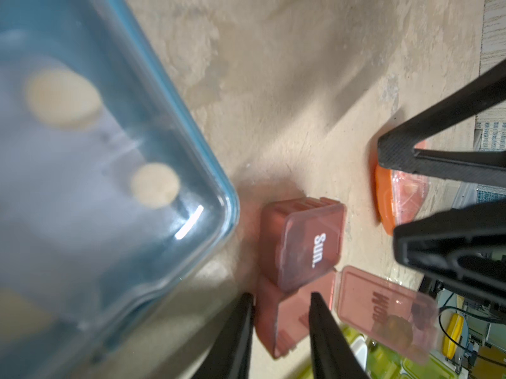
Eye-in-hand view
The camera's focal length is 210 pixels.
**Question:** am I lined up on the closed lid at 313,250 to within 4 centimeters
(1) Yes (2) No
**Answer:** (1)

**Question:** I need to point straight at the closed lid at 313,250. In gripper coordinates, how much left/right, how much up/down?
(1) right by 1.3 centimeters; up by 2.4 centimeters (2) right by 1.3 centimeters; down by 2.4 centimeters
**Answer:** (1)

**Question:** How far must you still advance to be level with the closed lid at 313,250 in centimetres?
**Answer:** 0.7 centimeters

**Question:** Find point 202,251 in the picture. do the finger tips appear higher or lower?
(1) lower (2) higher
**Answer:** (1)

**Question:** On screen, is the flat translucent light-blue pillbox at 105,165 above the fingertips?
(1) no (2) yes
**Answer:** (2)

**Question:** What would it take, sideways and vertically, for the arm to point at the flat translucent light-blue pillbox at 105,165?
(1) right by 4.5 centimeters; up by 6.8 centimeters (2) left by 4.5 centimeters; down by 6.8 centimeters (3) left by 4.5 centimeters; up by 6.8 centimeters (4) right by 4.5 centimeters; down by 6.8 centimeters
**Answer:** (3)

